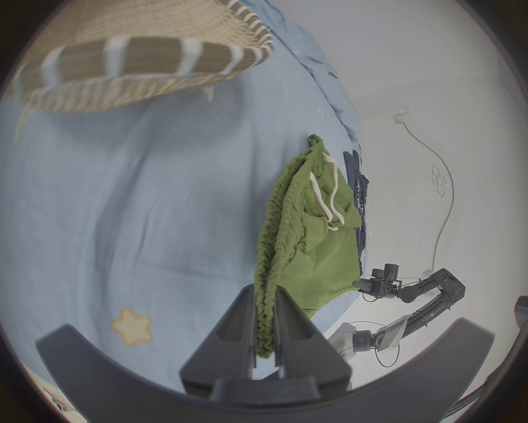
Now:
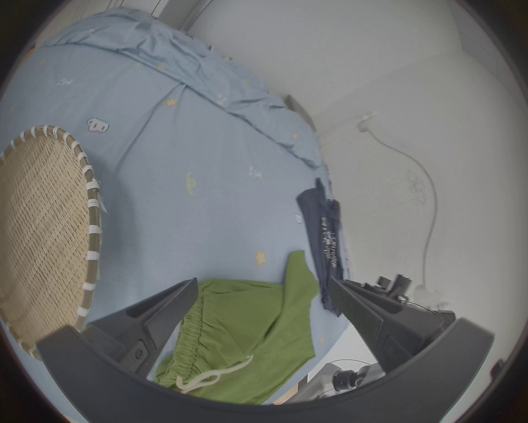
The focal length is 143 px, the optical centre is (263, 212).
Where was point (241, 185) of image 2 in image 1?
[314, 115]
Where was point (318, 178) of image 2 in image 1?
[354, 150]
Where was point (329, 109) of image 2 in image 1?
[368, 97]
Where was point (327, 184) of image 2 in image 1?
[360, 160]
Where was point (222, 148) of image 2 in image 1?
[301, 83]
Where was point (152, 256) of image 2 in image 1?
[261, 117]
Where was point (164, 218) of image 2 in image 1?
[271, 99]
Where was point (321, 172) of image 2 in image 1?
[356, 147]
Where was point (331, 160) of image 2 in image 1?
[364, 141]
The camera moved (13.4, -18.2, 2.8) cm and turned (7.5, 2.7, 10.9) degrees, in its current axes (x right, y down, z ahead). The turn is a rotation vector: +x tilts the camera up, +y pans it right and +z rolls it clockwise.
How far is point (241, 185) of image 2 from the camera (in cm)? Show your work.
Same point in image 1: (314, 115)
Lens distortion: too large to triangulate
Estimated depth ~ 36.1 cm
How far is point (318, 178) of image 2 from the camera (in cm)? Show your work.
Same point in image 1: (354, 150)
Lens distortion: too large to triangulate
Estimated depth ~ 80.3 cm
